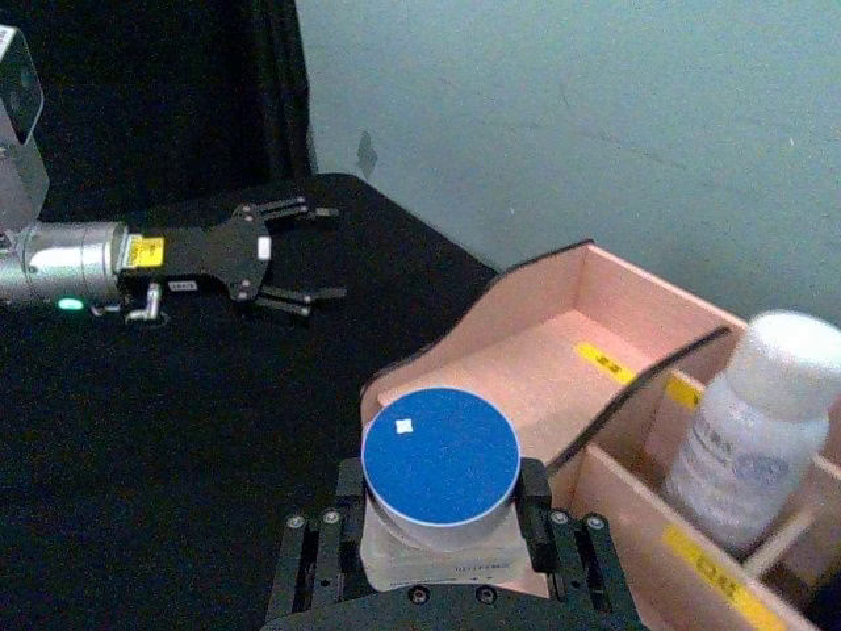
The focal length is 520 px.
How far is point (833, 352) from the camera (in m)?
0.18
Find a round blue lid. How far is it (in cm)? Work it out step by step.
Pixel: (463, 472)
Opposite edges: (362, 456), (519, 456)
Apparent span = 519 − 362 = 157 px
True span ≈ 4.5 cm
Depth = focal length × true span / apparent span = 520 × 4.5 / 157 = 14.9 cm
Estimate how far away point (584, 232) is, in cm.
47.6
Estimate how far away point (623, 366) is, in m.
0.34
